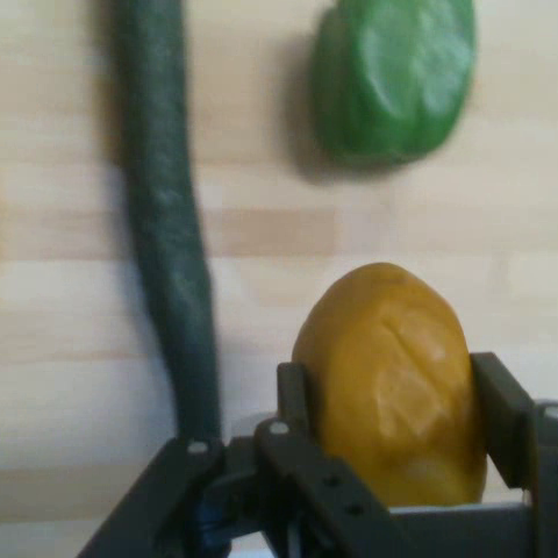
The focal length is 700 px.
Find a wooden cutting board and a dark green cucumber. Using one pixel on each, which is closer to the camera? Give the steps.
Wooden cutting board: pixel (510, 220), depth ≈ 35.9 cm
Dark green cucumber: pixel (149, 34), depth ≈ 30.3 cm
Comparison: 30.3 < 35.9
Closer: dark green cucumber
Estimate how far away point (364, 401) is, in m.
0.160
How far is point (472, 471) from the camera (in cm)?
16.3
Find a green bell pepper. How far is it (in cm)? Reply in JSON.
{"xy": [392, 69], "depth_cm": 29.5}
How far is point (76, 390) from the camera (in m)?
0.322
